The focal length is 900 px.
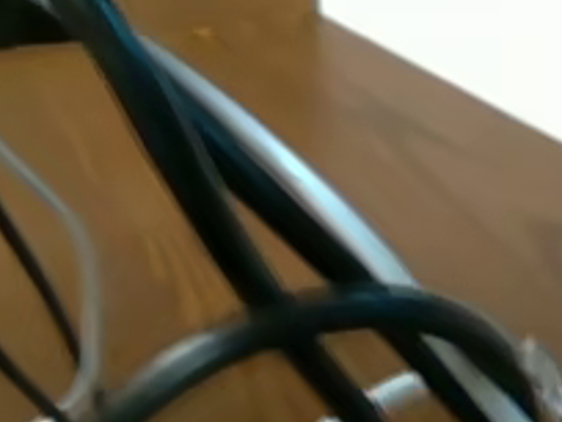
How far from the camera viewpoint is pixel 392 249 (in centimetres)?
60.2

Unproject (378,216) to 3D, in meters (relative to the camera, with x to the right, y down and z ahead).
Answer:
(0.068, 0.003, 0.640)

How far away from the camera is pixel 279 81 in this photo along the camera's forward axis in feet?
2.852

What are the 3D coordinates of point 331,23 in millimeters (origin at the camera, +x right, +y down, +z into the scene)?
(56, -212, 1009)

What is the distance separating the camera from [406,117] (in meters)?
0.783

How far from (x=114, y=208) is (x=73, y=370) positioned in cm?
18.4

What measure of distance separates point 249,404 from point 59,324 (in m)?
0.141

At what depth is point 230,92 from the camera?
854 mm

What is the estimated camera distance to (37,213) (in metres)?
0.662

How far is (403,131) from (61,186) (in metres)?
0.287

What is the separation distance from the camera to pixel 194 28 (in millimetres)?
996

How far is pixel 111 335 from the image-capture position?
0.532 metres

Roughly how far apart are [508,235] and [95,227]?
288 millimetres

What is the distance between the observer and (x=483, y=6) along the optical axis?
779 millimetres

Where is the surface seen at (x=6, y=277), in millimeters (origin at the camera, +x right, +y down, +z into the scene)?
(-184, 44, 591)

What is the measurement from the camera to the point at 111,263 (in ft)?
1.974
